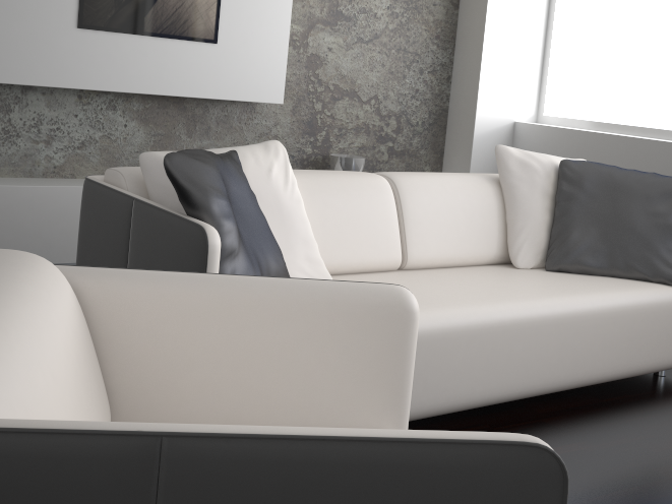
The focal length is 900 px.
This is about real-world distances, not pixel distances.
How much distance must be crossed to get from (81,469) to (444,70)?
5.25m

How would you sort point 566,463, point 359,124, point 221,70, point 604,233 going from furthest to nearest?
point 359,124 → point 221,70 → point 604,233 → point 566,463

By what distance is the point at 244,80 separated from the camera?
484 cm

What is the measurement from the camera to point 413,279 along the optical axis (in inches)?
124

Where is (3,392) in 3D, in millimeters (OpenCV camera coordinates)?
(-385, 160, 1076)

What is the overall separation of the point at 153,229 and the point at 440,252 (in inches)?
52.0

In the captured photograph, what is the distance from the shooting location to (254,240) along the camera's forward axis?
254 cm

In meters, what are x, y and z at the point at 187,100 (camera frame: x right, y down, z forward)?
(-0.83, -0.85, 4.99)

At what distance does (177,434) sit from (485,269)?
2.60m

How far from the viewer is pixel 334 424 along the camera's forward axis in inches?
69.0

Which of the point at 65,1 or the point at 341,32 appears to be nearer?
the point at 65,1

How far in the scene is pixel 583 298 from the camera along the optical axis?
310 cm

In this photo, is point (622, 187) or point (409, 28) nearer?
point (622, 187)

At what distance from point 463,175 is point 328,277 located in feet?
3.02

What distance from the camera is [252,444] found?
39.2 inches

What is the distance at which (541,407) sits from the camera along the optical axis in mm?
3114

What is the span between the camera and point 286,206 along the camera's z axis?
2.92m

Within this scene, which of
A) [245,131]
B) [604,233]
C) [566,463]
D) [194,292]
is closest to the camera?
[194,292]

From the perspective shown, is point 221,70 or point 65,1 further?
point 221,70

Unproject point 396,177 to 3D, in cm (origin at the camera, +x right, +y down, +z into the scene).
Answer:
(23, -28, 339)

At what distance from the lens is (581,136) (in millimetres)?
5505

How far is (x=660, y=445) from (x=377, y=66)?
3.36m

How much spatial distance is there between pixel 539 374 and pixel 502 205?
863mm
